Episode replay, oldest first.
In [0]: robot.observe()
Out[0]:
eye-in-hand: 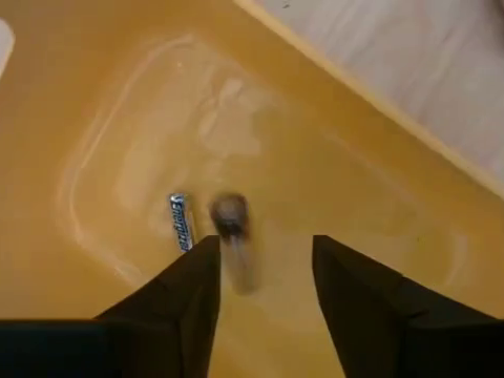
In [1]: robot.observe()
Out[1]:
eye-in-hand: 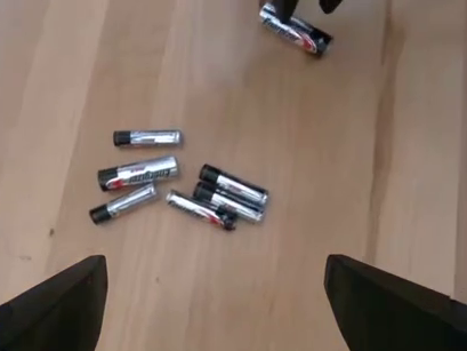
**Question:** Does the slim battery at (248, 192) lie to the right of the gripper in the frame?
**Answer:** yes

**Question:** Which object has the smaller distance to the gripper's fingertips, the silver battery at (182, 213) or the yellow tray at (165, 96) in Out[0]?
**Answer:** silver battery

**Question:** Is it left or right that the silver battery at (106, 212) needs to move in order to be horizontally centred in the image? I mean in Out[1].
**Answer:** right

